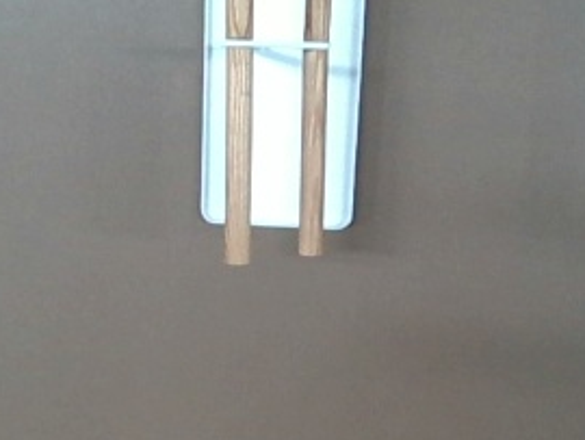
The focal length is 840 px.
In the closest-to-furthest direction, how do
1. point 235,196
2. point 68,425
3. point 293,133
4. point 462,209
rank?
point 235,196 < point 293,133 < point 462,209 < point 68,425

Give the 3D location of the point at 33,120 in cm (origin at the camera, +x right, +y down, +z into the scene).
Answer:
(-18.2, -7.0, 59.3)

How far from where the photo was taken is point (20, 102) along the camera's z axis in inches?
23.29

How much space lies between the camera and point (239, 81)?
0.454 m

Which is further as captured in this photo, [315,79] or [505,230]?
[505,230]

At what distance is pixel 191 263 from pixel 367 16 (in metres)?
0.210

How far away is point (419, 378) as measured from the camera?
0.614 meters

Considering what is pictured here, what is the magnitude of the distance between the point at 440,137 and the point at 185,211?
18.5 centimetres

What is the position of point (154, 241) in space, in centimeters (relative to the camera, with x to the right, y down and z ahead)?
(-9.9, 1.6, 60.4)

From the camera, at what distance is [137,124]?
59.1 cm

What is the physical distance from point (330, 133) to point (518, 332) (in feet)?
0.651

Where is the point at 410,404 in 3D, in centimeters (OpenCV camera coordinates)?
(8.7, 13.7, 61.7)

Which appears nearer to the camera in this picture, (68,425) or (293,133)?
(293,133)

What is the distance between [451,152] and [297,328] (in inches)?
6.52

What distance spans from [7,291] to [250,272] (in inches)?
7.16

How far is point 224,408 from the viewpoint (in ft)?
2.049

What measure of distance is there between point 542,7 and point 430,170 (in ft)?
0.419

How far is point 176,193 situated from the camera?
0.598 metres

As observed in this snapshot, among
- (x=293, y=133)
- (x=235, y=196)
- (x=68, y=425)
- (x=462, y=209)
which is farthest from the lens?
(x=68, y=425)

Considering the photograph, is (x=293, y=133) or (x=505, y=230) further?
(x=505, y=230)

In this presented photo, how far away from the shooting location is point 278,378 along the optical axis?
619 millimetres

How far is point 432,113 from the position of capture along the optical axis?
58.1 cm

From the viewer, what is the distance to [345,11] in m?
0.559
